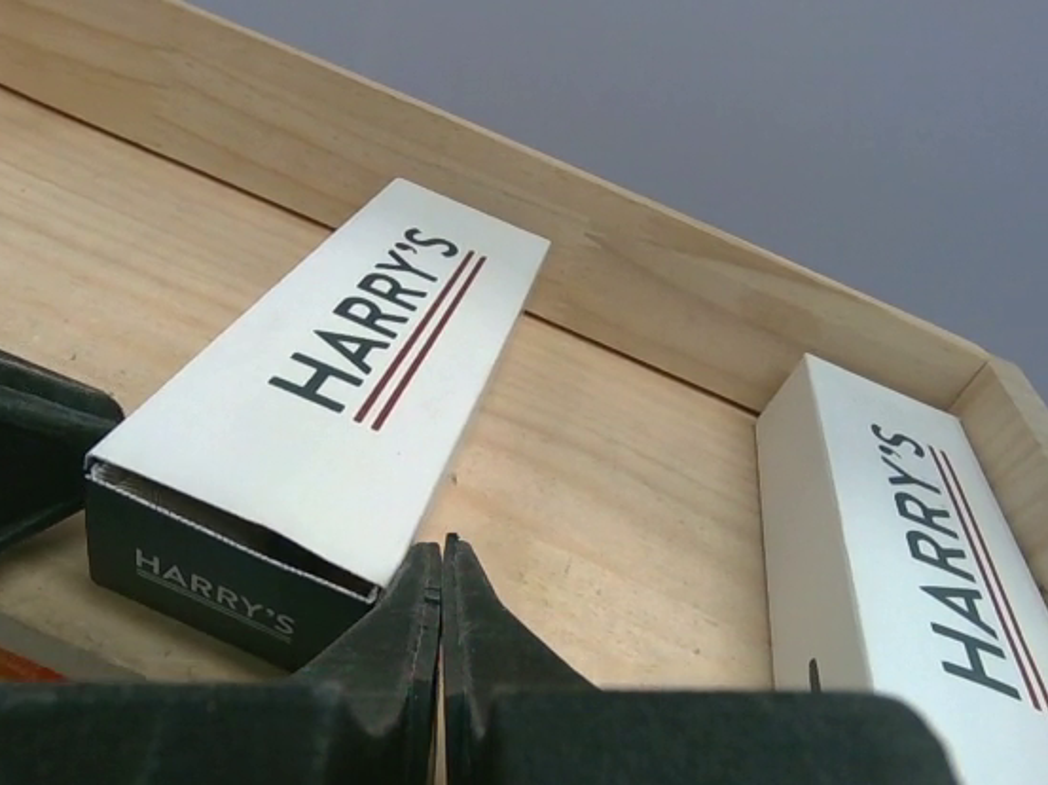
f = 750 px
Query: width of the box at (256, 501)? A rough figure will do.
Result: ~5 cm
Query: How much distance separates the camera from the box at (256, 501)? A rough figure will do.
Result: ~13 cm
